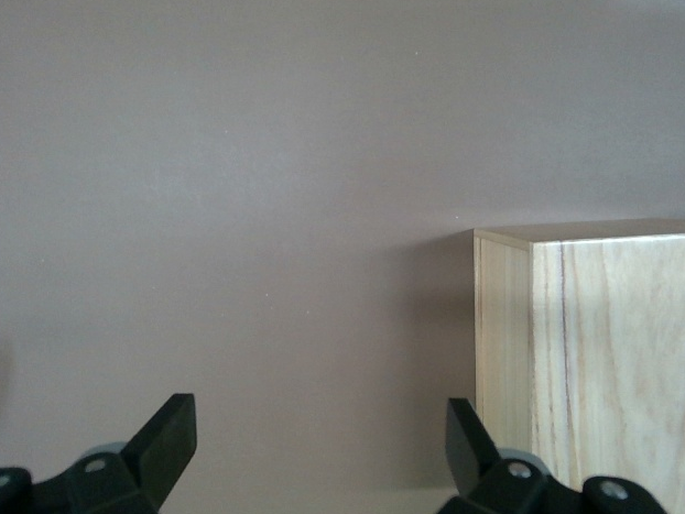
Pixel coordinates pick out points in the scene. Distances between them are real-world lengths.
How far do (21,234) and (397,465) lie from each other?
2.172 feet

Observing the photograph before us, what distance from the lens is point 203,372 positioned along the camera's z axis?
64.7cm

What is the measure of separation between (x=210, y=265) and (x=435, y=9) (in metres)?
0.476

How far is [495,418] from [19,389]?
708 mm

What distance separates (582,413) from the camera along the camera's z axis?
16.62 inches

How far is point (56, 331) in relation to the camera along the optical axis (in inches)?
25.41

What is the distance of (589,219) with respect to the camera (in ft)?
1.990

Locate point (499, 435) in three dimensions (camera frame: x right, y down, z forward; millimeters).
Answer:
(204, 231, 545)

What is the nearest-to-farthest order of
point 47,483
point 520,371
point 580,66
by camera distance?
1. point 47,483
2. point 520,371
3. point 580,66

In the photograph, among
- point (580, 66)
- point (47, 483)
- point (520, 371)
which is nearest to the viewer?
point (47, 483)

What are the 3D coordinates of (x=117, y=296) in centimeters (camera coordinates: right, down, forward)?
(-33.5, 5.9, 63.7)

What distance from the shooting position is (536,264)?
40.5cm

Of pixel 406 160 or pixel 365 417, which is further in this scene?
pixel 365 417

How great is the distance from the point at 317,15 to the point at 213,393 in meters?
0.566

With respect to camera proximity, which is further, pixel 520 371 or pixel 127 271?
pixel 127 271

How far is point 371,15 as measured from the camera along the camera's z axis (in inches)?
22.84

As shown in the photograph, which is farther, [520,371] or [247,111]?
[247,111]

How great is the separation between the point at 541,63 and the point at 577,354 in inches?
15.83

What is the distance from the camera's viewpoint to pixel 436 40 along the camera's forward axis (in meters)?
0.582

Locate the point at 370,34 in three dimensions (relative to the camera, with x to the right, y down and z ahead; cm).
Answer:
(3.9, -30.4, 58.3)

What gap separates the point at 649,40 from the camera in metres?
0.574

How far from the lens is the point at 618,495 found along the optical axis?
0.091m

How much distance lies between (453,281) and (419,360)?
12.9 cm
